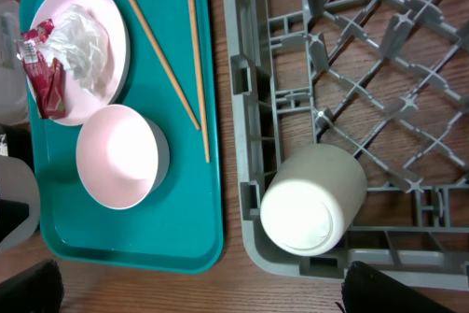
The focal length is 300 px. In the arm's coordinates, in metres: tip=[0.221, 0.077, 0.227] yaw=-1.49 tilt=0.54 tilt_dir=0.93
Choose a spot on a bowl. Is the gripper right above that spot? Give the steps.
Bowl: pixel (122, 148)
Going straight down, the gripper lands at: (275, 204)
Gap right in the picture ≈ -0.215 m
Gap up in the picture ≈ 0.032 m
Picture right, in the arm's axes = (cos(yaw), sin(yaw)) = (cos(-1.49), sin(-1.49)) = (0.081, -0.997)
Picture up, in the arm's axes = (-sin(yaw), cos(yaw)) = (0.997, 0.081)
Move = gap right * picture right + gap up * picture up = -0.215 * (0.081, -0.997) + 0.032 * (0.997, 0.081) = (0.014, 0.217) m
Target = tip + move = (0.221, 0.077) + (0.014, 0.217) = (0.235, 0.294) m
Distance to move = sqrt(0.014^2 + 0.217^2) = 0.217 m
Lined up (within 0.02 m)? 0.217 >= 0.02, so no
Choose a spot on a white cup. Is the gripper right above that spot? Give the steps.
White cup: pixel (314, 195)
Going straight down, the gripper lands at: (275, 204)
Gap right in the picture ≈ 0.025 m
Gap up in the picture ≈ 0.008 m
Picture right, in the arm's axes = (cos(yaw), sin(yaw)) = (cos(-1.49), sin(-1.49)) = (0.081, -0.997)
Picture up, in the arm's axes = (-sin(yaw), cos(yaw)) = (0.997, 0.081)
Move = gap right * picture right + gap up * picture up = 0.025 * (0.081, -0.997) + 0.008 * (0.997, 0.081) = (0.010, -0.024) m
Target = tip + move = (0.221, 0.077) + (0.010, -0.024) = (0.231, 0.053) m
Distance to move = sqrt(0.010^2 + (-0.024)^2) = 0.026 m
Lined up (within 0.02 m)? 0.026 >= 0.02, so no
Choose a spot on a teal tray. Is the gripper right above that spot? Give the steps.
Teal tray: pixel (161, 235)
Going straight down, the gripper lands at: (275, 204)
Gap right in the picture ≈ -0.162 m
Gap up in the picture ≈ -0.078 m
Picture right, in the arm's axes = (cos(yaw), sin(yaw)) = (cos(-1.49), sin(-1.49)) = (0.081, -0.997)
Picture up, in the arm's axes = (-sin(yaw), cos(yaw)) = (0.997, 0.081)
Move = gap right * picture right + gap up * picture up = -0.162 * (0.081, -0.997) + (-0.078) * (0.997, 0.081) = (-0.091, 0.155) m
Target = tip + move = (0.221, 0.077) + (-0.091, 0.155) = (0.130, 0.232) m
Distance to move = sqrt((-0.091)^2 + 0.155^2) = 0.180 m
Lined up (within 0.02 m)? 0.180 >= 0.02, so no
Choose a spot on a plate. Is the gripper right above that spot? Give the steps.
Plate: pixel (83, 103)
Going straight down, the gripper lands at: (275, 204)
Gap right in the picture ≈ -0.287 m
Gap up in the picture ≈ 0.093 m
Picture right, in the arm's axes = (cos(yaw), sin(yaw)) = (cos(-1.49), sin(-1.49)) = (0.081, -0.997)
Picture up, in the arm's axes = (-sin(yaw), cos(yaw)) = (0.997, 0.081)
Move = gap right * picture right + gap up * picture up = -0.287 * (0.081, -0.997) + 0.093 * (0.997, 0.081) = (0.069, 0.294) m
Target = tip + move = (0.221, 0.077) + (0.069, 0.294) = (0.290, 0.371) m
Distance to move = sqrt(0.069^2 + 0.294^2) = 0.302 m
Lined up (within 0.02 m)? 0.302 >= 0.02, so no
